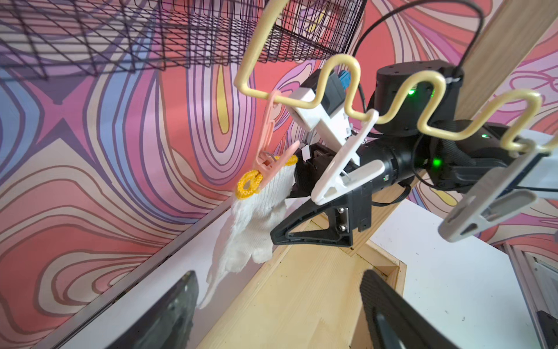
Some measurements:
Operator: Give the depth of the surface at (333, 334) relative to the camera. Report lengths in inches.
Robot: approx. 13.4 in
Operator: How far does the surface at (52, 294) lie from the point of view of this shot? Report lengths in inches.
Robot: approx. 10.7 in
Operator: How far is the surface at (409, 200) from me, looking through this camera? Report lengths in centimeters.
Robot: approx. 66.8 cm
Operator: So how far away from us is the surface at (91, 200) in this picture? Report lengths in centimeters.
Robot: approx. 26.3 cm
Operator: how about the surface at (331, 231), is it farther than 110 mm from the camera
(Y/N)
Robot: Y
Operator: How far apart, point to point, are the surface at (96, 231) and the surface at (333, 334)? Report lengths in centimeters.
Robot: approx. 41.1 cm
